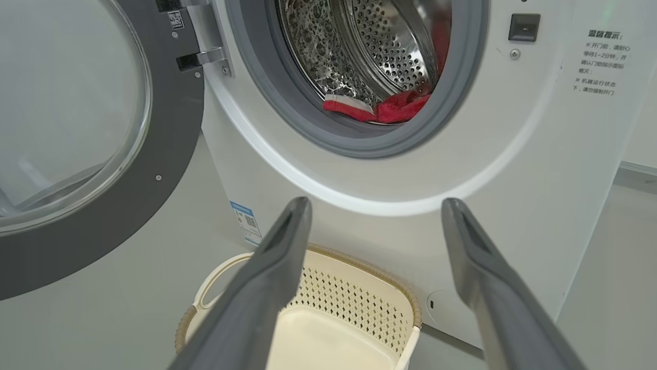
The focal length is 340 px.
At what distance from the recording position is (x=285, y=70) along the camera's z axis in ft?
1.518

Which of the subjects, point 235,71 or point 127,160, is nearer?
point 127,160

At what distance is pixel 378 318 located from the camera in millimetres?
488

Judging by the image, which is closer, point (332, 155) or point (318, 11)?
point (332, 155)

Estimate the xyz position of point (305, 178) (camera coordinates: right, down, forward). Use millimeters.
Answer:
(-34, -10, 493)

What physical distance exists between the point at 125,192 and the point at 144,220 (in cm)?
4.9

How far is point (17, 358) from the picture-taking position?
1.878 feet

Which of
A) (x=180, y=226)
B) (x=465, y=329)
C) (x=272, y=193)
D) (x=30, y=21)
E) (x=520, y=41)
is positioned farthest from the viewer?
(x=180, y=226)

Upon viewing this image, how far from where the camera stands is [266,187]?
54.2 cm

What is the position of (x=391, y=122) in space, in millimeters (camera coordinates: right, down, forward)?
(83, -84, 442)

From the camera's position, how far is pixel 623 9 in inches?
7.44

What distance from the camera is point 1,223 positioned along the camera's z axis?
347mm

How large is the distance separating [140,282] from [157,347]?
16.9 centimetres

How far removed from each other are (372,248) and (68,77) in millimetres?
397

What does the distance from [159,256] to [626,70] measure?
809 mm

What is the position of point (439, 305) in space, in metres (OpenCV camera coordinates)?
(0.152, 0.167, 0.456)

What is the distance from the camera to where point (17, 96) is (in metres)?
0.329

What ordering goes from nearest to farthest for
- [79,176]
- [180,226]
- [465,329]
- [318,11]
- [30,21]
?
1. [30,21]
2. [79,176]
3. [465,329]
4. [318,11]
5. [180,226]

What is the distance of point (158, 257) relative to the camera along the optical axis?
0.741 metres

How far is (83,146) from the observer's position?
1.241 ft

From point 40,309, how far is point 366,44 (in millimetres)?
811

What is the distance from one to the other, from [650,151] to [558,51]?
0.678 metres

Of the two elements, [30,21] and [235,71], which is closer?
[30,21]
